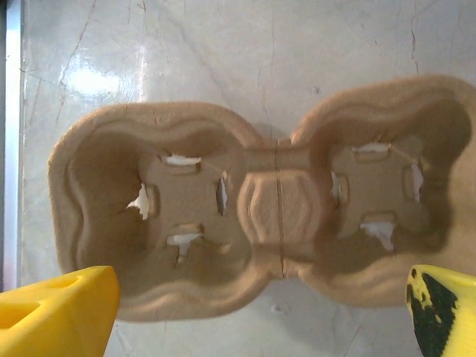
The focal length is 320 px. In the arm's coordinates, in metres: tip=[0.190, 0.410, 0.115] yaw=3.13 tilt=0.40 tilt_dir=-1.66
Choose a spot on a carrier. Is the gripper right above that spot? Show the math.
Carrier: at (277, 202)
Where the gripper would land: (257, 228)
Offset right in the picture ≈ 0.010 m
Offset up in the picture ≈ 0.012 m
Picture right, in the arm's axes = (cos(yaw), sin(yaw)) = (cos(3.13), sin(3.13)) = (-1.000, 0.012)
Picture up, in the arm's axes = (-sin(yaw), cos(yaw)) = (-0.012, -1.000)
Move = offset right × picture right + offset up × picture up = 0.010 × (-1.000, 0.012) + 0.012 × (-0.012, -1.000) = (-0.010, -0.012) m
Target = tip + move = (0.190, 0.410) + (-0.010, -0.012) = (0.180, 0.398) m
Length of the move = √((-0.010)² + (-0.012)²) = 0.016 m
Lined up (within 0.02 m)? 0.016 < 0.02, so yes
